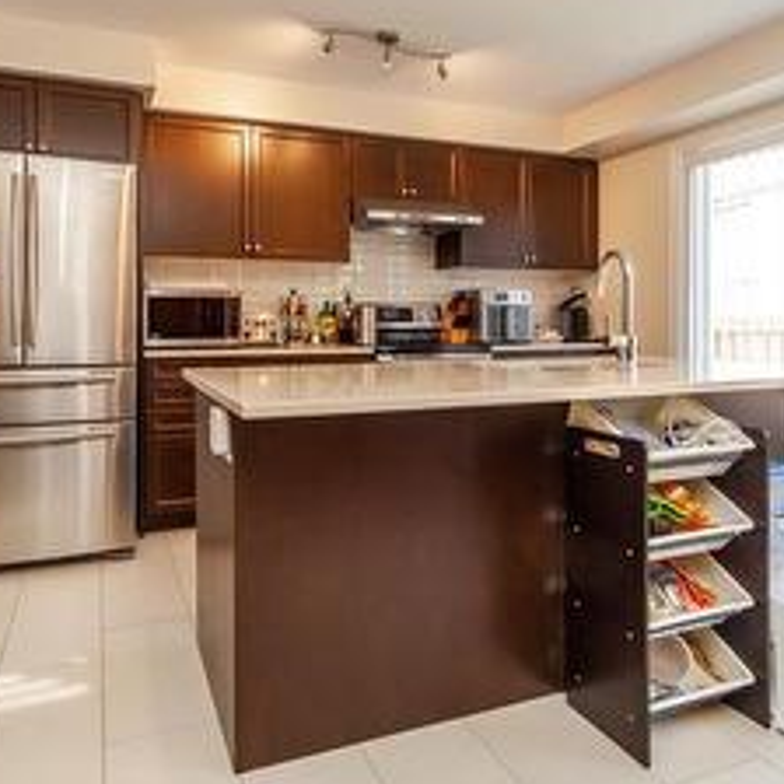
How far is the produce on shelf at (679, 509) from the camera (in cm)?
183.2
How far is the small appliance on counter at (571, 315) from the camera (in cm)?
504.7
